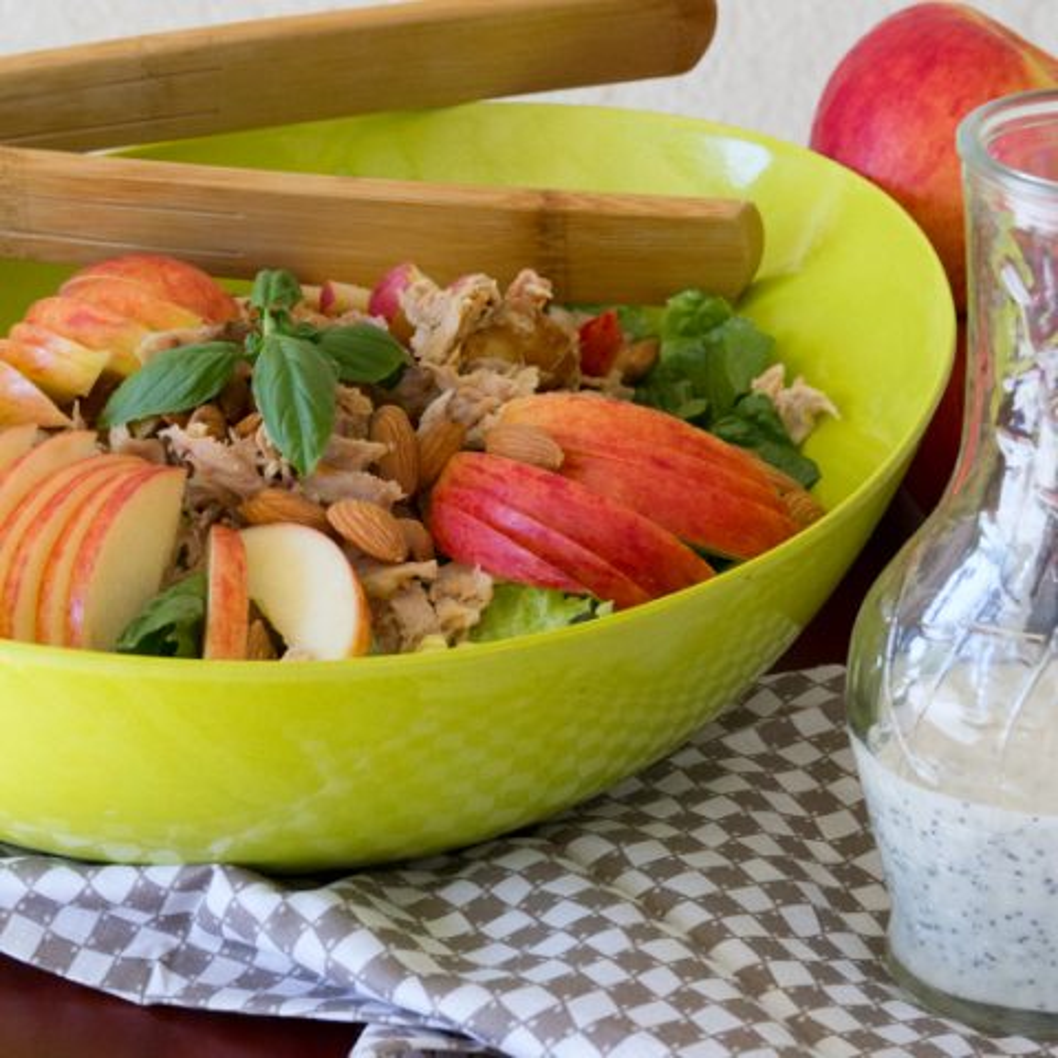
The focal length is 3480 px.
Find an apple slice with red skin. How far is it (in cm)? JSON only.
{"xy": [668, 472], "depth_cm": 83.8}
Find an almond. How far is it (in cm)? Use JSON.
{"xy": [397, 446], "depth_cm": 84.1}
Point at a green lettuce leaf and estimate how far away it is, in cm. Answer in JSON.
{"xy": [532, 611], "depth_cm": 81.6}
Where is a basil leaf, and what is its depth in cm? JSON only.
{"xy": [173, 382], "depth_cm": 83.2}
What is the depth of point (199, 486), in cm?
83.5
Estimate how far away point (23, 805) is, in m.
0.780
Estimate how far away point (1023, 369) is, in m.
0.728
